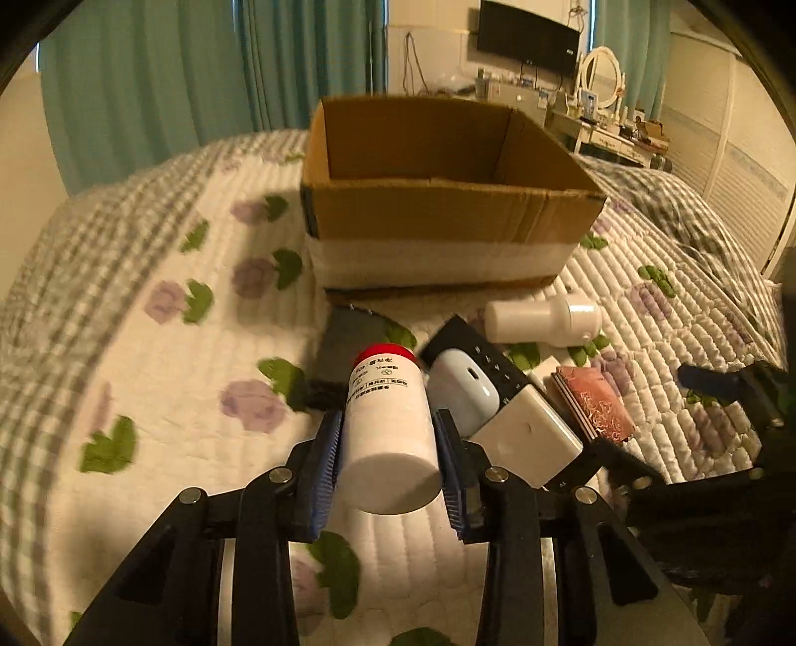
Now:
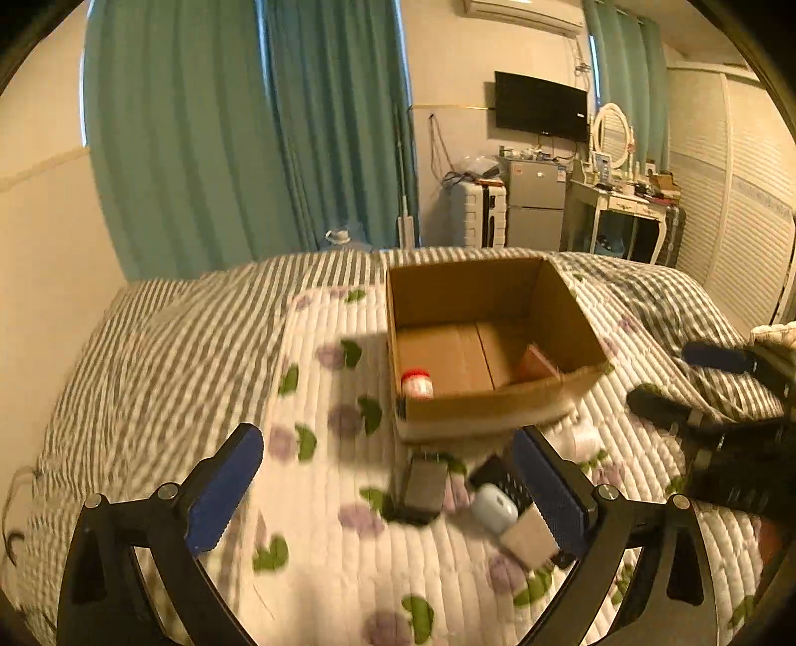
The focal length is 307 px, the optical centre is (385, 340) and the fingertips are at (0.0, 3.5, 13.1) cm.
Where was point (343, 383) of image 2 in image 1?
[258, 236]
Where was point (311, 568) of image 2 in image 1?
[165, 472]
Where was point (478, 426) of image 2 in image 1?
[429, 263]
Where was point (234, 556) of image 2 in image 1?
[60, 443]
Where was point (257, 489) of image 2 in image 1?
[114, 355]
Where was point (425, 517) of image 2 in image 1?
[341, 395]
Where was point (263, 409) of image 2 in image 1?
[155, 265]
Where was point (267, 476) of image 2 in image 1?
[132, 340]
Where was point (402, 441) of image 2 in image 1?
[323, 290]
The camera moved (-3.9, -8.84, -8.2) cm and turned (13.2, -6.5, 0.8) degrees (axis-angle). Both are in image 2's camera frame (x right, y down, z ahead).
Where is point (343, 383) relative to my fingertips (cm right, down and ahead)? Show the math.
Match in image 1: (258, 236)
Lens distortion: too large to triangulate
Depth ≈ 37.7 cm
Right of the camera ≈ -5.3 cm
Down from the camera ≈ 5.4 cm
Offset = (right, down, depth) − fingertips = (-5.3, 5.4, 37.7) − (0.0, 3.5, 13.1) = (-5.3, 1.9, 24.6) cm
Would the fingertips close on that exact spot? no
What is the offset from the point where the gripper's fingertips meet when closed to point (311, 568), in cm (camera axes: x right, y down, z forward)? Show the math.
Match in image 1: (165, 472)
Lens distortion: too large to triangulate
Depth ≈ 19.7 cm
Right of the camera ≈ -6.2 cm
Down from the camera ≈ 18.9 cm
Offset = (right, down, depth) − fingertips = (-6.2, 18.9, 19.7) − (0.0, 3.5, 13.1) = (-6.2, 15.4, 6.6) cm
Would the fingertips close on that exact spot? no
